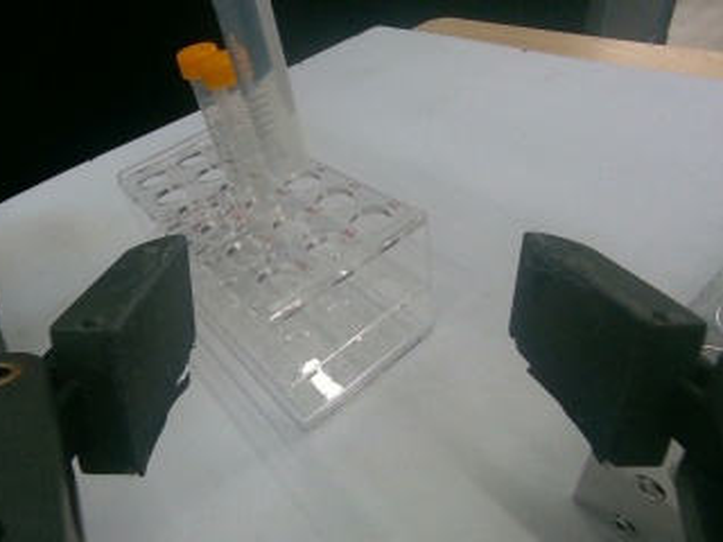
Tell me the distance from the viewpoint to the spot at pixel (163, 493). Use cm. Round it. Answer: 20
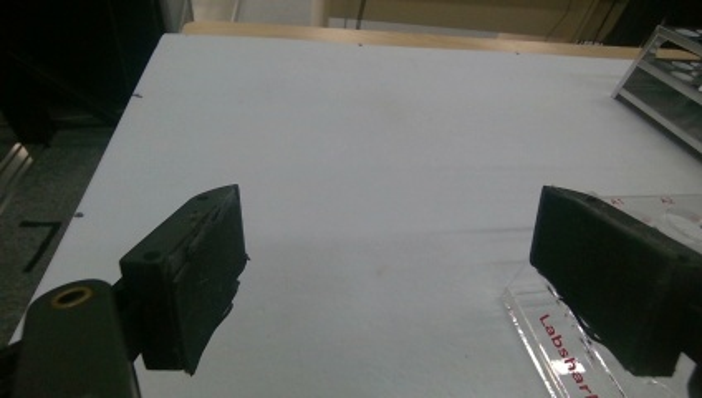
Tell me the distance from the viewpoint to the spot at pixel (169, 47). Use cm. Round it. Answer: 34
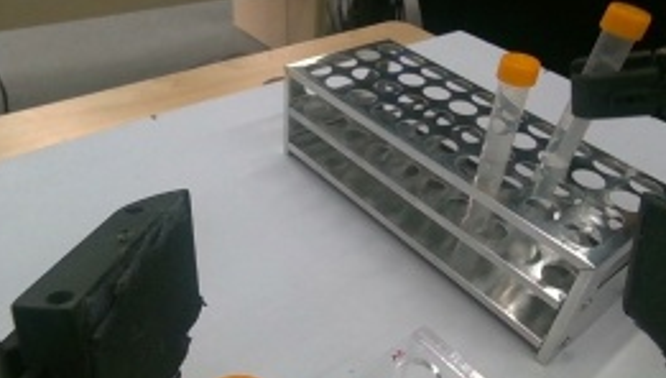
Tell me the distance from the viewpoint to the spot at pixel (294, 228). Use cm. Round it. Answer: 36
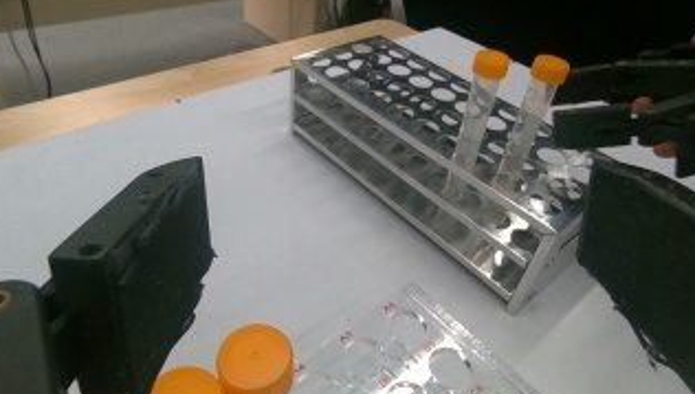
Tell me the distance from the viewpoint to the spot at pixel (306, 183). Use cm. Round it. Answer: 38
